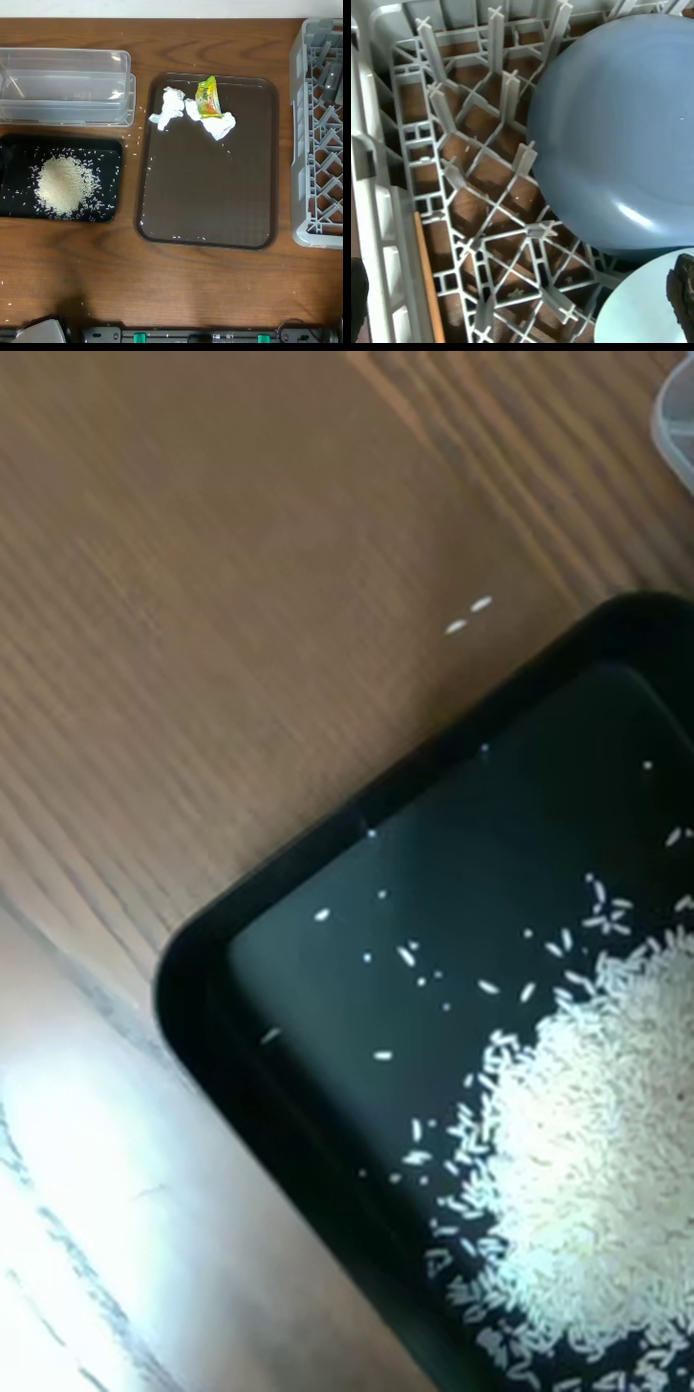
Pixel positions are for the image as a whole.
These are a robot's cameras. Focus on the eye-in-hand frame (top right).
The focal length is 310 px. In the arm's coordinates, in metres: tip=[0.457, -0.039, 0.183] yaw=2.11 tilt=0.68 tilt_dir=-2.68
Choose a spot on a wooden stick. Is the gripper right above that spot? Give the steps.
Wooden stick: pixel (429, 276)
Going straight down, the gripper lands at: (500, 262)
Offset right in the image ≈ -0.058 m
Offset up in the image ≈ -0.012 m
Image right, in the arm's axes = (cos(yaw), sin(yaw)) = (cos(2.11), sin(2.11)) = (-0.513, 0.858)
Image up, in the arm's axes = (-sin(yaw), cos(yaw)) = (-0.858, -0.513)
Move = offset right × image right + offset up × image up = -0.058 × (-0.513, 0.858) + (-0.012) × (-0.858, -0.513) = (0.040, -0.044) m
New position = tip + move = (0.457, -0.039) + (0.040, -0.044) = (0.497, -0.083) m
Length of the move = √(0.040² + (-0.044)²) = 0.059 m
Lined up (within 0.02 m)? 0.059 ≥ 0.02, so no
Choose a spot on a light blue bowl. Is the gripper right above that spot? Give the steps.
Light blue bowl: pixel (649, 305)
Going straight down, the gripper lands at: (500, 262)
Offset right in the image ≈ 0.087 m
Offset up in the image ≈ -0.022 m
Image right, in the arm's axes = (cos(yaw), sin(yaw)) = (cos(2.11), sin(2.11)) = (-0.513, 0.858)
Image up, in the arm's axes = (-sin(yaw), cos(yaw)) = (-0.858, -0.513)
Move = offset right × image right + offset up × image up = 0.087 × (-0.513, 0.858) + (-0.022) × (-0.858, -0.513) = (-0.026, 0.086) m
New position = tip + move = (0.457, -0.039) + (-0.026, 0.086) = (0.431, 0.047) m
Length of the move = √((-0.026)² + 0.086²) = 0.090 m
Lined up (within 0.02 m)? 0.090 ≥ 0.02, so no
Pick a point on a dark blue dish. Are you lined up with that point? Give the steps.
Dark blue dish: pixel (659, 124)
Going straight down, the gripper lands at: (500, 262)
Offset right in the image ≈ 0.100 m
Offset up in the image ≈ 0.091 m
Image right, in the arm's axes = (cos(yaw), sin(yaw)) = (cos(2.11), sin(2.11)) = (-0.513, 0.858)
Image up, in the arm's axes = (-sin(yaw), cos(yaw)) = (-0.858, -0.513)
Move = offset right × image right + offset up × image up = 0.100 × (-0.513, 0.858) + 0.091 × (-0.858, -0.513) = (-0.129, 0.039) m
New position = tip + move = (0.457, -0.039) + (-0.129, 0.039) = (0.328, 0.000) m
Length of the move = √((-0.129)² + 0.039²) = 0.135 m
Lined up (within 0.02 m)? 0.135 ≥ 0.02, so no
